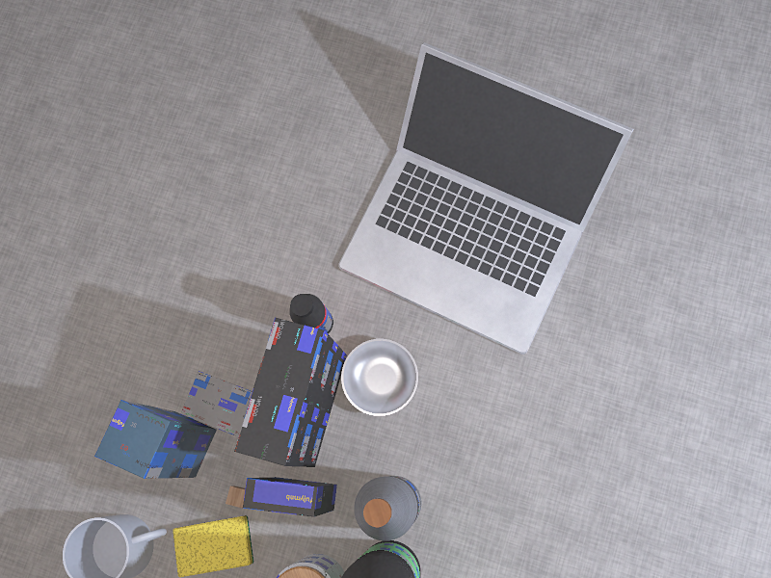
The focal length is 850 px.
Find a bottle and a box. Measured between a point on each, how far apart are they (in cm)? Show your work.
Bottle: at (387, 507), depth ≈ 92.3 cm
Box: at (292, 396), depth ≈ 103.0 cm
Gap across the image ≈ 15.7 cm
Depth gap = 103.0 - 92.3 = 10.7 cm
Distance = √(gap across the image² + depth gap²) = √(15.7² + 10.7²) = 19.0 cm
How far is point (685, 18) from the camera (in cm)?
133.8
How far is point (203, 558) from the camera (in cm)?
119.5
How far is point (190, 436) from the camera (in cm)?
114.8
